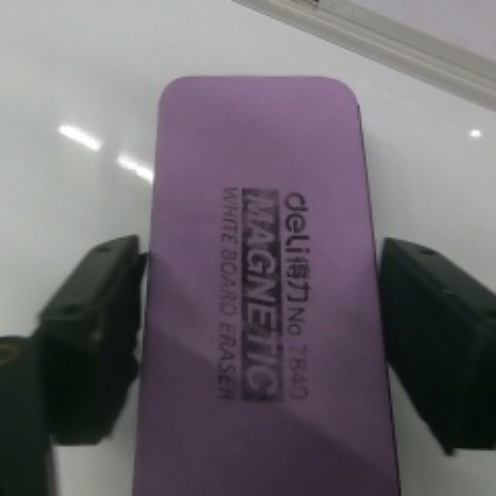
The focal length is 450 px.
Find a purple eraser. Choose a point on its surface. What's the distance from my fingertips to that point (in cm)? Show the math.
Where the fingertips would meet: pixel (249, 273), depth ≈ 11.2 cm
Purple eraser: pixel (265, 410), depth ≈ 8.0 cm
Ahead = object depth - fingertip depth = 8.0 - 11.2 = -3.2 cm
Right of the fingertips ≈ 0.0 cm
Down from the fingertips ≈ 2.2 cm
Total distance = √(ahead² + right² + down²) = √((-3.2)² + 0.0² + 2.2²) = 3.9 cm
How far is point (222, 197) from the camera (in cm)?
9.2
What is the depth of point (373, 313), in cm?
8.4
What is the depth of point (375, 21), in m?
0.153
